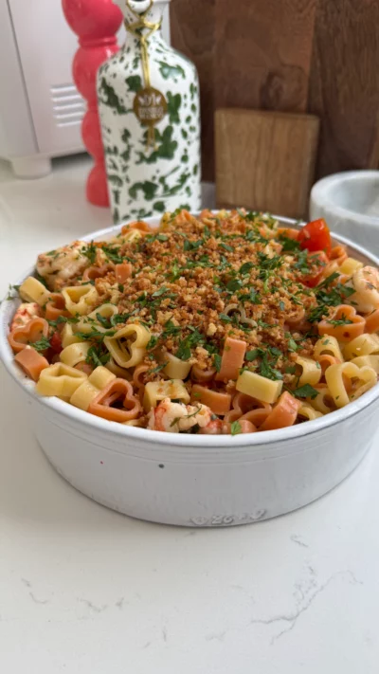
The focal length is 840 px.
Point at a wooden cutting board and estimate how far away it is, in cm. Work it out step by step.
Location: (265, 160)
Opposite edges: (226, 109), (306, 216)
Apparent size = sqrt((306 - 226)**2 + (216 - 109)**2) = 134 px
Physical size ~ 13.7 cm
Depth = focal length * physical size / apparent size = 840 * 13.7 / 134 = 85.9 cm
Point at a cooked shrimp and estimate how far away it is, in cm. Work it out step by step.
Location: (178, 416)
Opposite edges: (148, 418), (211, 415)
Apparent size = sqrt((211 - 148)**2 + (418 - 415)**2) = 63 px
Physical size ~ 3.9 cm
Depth = focal length * physical size / apparent size = 840 * 3.9 / 63 = 52.0 cm
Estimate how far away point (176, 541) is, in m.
0.543
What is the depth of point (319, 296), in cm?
61.3
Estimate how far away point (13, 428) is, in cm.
63.2
